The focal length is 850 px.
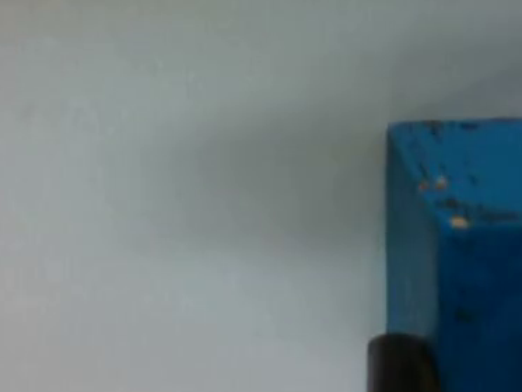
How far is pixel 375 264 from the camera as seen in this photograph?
15.7cm

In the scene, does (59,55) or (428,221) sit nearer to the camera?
(428,221)

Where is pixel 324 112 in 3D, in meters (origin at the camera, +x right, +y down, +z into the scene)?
(0.011, -0.015, 0.148)

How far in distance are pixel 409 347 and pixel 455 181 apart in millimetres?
24

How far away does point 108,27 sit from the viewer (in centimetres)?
14.3

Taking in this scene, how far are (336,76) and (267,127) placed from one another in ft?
0.049

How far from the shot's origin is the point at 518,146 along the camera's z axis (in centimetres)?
13.3

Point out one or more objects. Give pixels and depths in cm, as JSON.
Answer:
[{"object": "white table", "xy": [118, 88], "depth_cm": 14.7}]

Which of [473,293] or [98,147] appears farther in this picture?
[98,147]

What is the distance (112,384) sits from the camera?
16.5 cm

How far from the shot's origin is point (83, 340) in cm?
16.2

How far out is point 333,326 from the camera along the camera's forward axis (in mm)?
161

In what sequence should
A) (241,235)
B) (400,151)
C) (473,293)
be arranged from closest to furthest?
(473,293), (400,151), (241,235)

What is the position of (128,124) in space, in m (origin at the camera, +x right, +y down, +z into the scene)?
(-0.023, -0.013, 0.149)

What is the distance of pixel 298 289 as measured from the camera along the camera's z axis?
15.9 centimetres

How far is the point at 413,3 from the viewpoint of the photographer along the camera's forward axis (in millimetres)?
142
